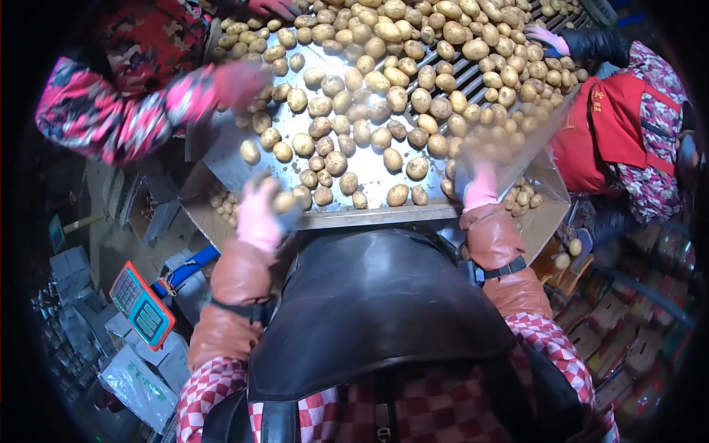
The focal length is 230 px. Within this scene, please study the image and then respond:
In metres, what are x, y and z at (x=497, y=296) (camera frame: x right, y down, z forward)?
(0.222, 0.129, 0.335)

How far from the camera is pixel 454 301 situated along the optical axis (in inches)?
8.20

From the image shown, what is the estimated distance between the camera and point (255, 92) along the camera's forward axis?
351 millimetres

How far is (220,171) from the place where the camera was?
20.01 inches

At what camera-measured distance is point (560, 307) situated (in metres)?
1.316

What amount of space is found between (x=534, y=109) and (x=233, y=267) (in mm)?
790

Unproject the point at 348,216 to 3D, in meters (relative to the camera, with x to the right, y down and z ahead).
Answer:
(-0.045, -0.010, 0.492)

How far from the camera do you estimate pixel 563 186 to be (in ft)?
1.701

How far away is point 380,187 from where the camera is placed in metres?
0.528

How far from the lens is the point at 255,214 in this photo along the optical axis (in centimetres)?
33.6

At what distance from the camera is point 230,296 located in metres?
0.297

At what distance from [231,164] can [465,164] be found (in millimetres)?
567

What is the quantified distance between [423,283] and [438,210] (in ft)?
0.950

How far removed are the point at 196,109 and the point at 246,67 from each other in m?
0.120

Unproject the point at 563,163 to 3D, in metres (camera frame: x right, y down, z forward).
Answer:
(0.623, -0.187, 0.512)

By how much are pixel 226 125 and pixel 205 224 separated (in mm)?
384

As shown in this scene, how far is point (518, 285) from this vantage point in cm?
31.0
